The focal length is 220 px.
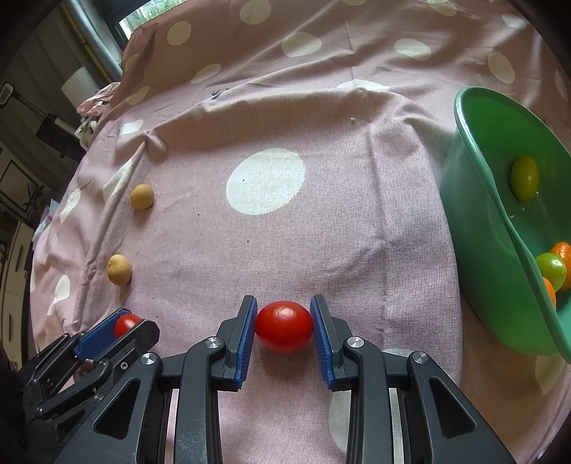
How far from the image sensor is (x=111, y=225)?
0.171 metres

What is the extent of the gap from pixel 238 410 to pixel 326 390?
5.6cm

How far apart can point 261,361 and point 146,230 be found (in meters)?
0.159

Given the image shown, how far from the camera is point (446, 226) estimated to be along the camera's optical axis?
0.097 meters

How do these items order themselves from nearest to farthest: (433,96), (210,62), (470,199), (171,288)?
(470,199)
(171,288)
(433,96)
(210,62)

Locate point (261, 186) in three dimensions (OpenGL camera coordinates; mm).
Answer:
(-19, 47, -174)

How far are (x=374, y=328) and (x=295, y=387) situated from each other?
5.7 centimetres

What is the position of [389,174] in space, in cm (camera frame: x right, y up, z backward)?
(7.0, 4.8, -13.0)

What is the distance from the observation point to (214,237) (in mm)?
164

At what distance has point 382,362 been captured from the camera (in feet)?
0.215

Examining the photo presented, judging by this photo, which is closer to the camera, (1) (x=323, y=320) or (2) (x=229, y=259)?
(1) (x=323, y=320)

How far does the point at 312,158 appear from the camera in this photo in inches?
6.84

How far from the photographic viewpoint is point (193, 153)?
21.4 centimetres

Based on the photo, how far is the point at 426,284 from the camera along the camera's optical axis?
94 mm

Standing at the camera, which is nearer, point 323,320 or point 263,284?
point 323,320

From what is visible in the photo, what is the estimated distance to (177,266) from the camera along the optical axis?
160 mm

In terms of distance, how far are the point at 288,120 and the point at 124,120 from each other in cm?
40.4
